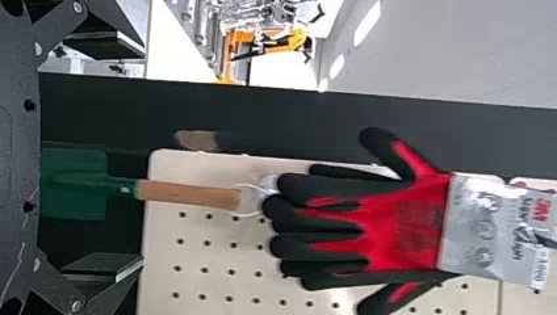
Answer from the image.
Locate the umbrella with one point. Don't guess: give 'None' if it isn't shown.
None
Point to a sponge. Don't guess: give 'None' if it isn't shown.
None
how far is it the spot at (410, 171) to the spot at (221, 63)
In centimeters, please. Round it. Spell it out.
four hundred ninety-three centimetres
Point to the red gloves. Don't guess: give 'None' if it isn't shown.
(388, 223)
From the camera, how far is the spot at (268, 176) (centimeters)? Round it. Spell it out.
thirty-one centimetres
